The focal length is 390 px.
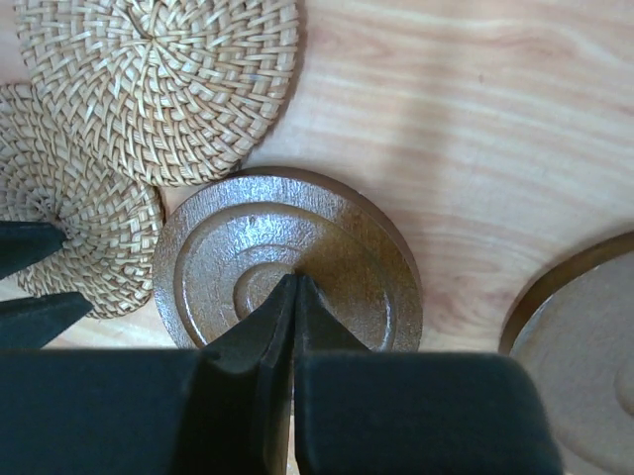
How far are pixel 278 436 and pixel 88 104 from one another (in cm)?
13.2

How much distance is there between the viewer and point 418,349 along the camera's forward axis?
154 mm

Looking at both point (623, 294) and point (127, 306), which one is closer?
point (623, 294)

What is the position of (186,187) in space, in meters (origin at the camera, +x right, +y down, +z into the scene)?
(-0.049, -0.018, 0.148)

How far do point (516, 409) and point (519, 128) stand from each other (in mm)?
107

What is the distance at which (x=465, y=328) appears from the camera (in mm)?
146

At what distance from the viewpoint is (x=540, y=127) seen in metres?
0.114

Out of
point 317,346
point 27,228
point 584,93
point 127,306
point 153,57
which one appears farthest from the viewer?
point 127,306

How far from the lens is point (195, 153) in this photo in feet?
0.447

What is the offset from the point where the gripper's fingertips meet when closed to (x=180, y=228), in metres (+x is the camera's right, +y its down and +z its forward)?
(-0.045, -0.022, 0.000)

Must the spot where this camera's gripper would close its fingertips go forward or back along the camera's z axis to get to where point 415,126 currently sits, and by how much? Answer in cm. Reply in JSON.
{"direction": "back", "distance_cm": 2.7}

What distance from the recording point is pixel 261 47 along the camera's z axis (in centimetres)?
12.3

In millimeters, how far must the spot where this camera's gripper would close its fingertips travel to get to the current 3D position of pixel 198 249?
42

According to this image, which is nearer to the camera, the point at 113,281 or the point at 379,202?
the point at 379,202

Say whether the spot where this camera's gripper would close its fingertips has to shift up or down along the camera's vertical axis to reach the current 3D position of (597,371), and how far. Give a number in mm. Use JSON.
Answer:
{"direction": "down", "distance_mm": 27}

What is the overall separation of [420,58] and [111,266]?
0.488 feet

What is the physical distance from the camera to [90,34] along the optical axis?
0.131 m

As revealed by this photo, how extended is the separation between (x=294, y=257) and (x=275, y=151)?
0.039 meters

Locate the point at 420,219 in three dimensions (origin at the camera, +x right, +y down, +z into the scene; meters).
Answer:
(0.037, -0.005, 0.133)

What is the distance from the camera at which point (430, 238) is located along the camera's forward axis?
0.444 ft

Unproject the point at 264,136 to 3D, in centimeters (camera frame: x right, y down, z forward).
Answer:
(-1.7, -3.5, 13.5)

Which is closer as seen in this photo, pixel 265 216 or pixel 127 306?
pixel 265 216

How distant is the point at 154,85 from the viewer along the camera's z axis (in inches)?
5.13

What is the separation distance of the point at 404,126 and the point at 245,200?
60mm

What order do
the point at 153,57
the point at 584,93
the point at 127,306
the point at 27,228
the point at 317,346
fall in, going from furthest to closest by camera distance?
the point at 127,306 > the point at 27,228 > the point at 153,57 > the point at 584,93 > the point at 317,346

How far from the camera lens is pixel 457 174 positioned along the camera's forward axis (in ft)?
0.409
